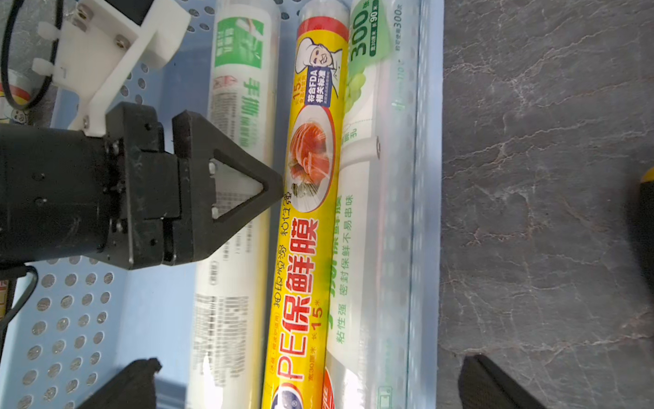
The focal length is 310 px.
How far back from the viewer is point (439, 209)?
0.482 ft

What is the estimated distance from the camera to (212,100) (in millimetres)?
222

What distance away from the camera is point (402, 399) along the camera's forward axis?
17.7cm

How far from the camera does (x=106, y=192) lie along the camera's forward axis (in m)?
0.14

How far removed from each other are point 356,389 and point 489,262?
0.378 feet

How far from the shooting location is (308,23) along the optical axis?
0.747 ft

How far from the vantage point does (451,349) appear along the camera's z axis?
21.0cm

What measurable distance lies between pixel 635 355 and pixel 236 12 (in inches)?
12.72

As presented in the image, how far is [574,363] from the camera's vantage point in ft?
0.64

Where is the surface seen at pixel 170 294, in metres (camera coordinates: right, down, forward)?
(-0.135, 0.072, 0.258)

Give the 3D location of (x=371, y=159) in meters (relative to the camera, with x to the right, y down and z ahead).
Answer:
(0.026, -0.026, 0.192)

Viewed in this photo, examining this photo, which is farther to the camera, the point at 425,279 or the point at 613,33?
the point at 613,33

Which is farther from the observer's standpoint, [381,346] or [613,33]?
[613,33]

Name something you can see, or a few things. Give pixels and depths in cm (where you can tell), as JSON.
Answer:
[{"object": "white-green roll", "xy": [227, 322], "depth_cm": 19.8}, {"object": "yellow roll", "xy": [301, 273], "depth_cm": 19.9}, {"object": "green-printed roll", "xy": [374, 249], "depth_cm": 18.6}, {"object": "clear roll", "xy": [383, 224]}]

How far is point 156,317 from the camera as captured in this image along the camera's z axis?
257 mm

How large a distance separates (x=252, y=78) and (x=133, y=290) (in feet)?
0.66

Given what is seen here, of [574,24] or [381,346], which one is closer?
[381,346]

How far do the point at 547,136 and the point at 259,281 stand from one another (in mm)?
212
